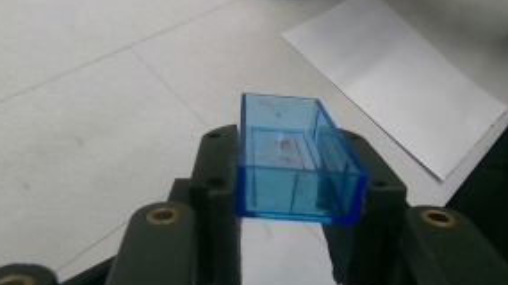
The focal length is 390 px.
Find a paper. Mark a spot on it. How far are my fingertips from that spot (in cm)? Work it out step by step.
Where the fingertips would meet: pixel (270, 179), depth ≈ 10.8 cm
Paper: pixel (435, 111), depth ≈ 27.2 cm
Forward = object depth - fingertip depth = 27.2 - 10.8 = 16.4 cm
Right of the fingertips ≈ 12.4 cm
Down from the fingertips ≈ -5.5 cm
Straight-line distance = sqrt(forward^2 + right^2 + down^2) = sqrt(16.4^2 + 12.4^2 + (-5.5)^2) = 21.3 cm
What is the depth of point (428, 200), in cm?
23.3
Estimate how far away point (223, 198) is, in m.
0.085
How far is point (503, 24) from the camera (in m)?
0.351
